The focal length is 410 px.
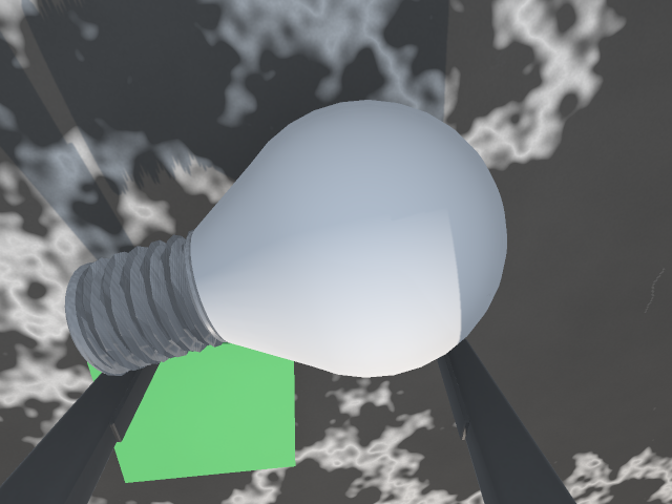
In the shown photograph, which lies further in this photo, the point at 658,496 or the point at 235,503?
the point at 658,496

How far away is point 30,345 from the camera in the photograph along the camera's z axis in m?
0.123

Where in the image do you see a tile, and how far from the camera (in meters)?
[212, 416], 0.142 meters

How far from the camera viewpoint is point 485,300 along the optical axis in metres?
0.073

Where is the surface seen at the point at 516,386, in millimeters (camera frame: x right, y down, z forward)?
(70, 53, 160)

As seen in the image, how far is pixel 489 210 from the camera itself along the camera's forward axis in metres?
0.069

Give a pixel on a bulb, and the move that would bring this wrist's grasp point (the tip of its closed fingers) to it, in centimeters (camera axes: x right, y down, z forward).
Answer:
(314, 254), offset (0.7, -2.6, -5.4)

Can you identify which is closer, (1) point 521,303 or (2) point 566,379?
(1) point 521,303

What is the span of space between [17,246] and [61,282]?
0.014 metres

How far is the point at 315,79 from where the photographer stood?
0.326 ft

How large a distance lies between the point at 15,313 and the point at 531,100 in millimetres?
155

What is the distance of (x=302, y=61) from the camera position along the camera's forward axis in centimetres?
9.7

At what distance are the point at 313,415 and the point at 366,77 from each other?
4.60 inches

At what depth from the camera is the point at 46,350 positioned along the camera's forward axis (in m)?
0.124

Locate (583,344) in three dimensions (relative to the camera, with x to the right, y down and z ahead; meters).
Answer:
(0.093, 0.035, 0.155)

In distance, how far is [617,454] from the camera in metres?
0.192

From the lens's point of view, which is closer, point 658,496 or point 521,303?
point 521,303

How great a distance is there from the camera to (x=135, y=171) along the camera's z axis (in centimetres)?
10.4

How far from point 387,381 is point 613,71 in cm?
11.7
